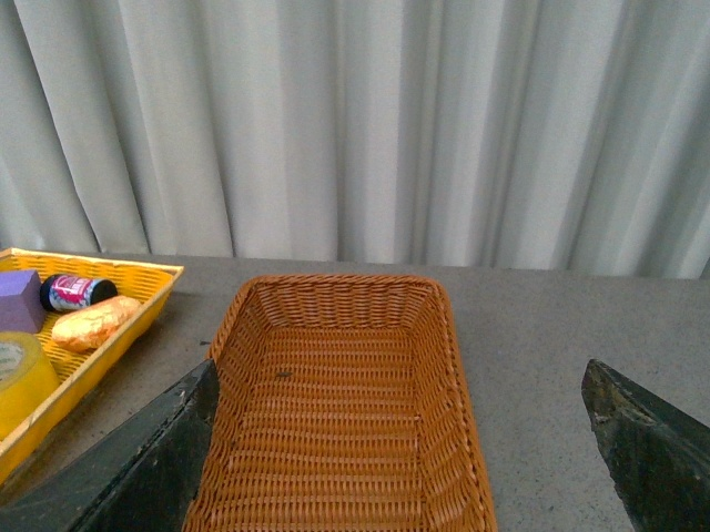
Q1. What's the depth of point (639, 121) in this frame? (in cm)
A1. 59.3 centimeters.

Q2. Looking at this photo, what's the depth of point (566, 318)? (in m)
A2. 0.578 meters.

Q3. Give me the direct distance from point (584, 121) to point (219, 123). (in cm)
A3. 49.8 centimeters.

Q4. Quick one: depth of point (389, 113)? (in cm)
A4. 59.5 centimeters.

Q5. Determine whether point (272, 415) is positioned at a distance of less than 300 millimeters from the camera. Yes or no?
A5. No.

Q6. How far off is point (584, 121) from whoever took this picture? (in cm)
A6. 57.5 centimeters.

